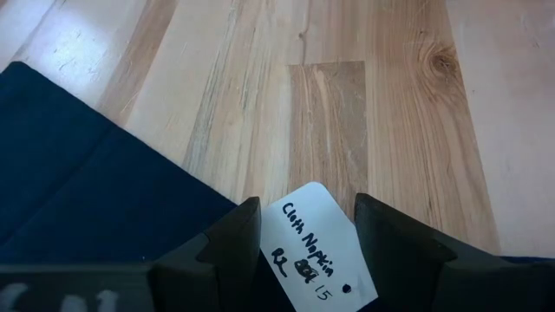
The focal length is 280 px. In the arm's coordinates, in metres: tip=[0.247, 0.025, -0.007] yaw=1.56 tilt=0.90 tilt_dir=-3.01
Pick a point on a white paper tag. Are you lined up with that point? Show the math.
White paper tag: at (320, 247)
Where the gripper would land if lowered straight down: (307, 210)
Error right in the picture ≈ 0.005 m
Error up in the picture ≈ -0.016 m
Picture right, in the arm's axes = (cos(yaw), sin(yaw)) = (cos(1.56), sin(1.56)) = (0.011, 1.000)
Picture up, in the arm's axes = (-sin(yaw), cos(yaw)) = (-1.000, 0.011)
Move = error right · picture right + error up · picture up = 0.005 · (0.011, 1.000) + (-0.016) · (-1.000, 0.011) = (0.016, 0.005) m
Target = tip + move = (0.247, 0.025) + (0.016, 0.005) = (0.263, 0.030) m
Distance to move = √(0.016² + 0.005²) = 0.017 m
Lined up (within 0.02 m)? 0.017 < 0.02, so yes
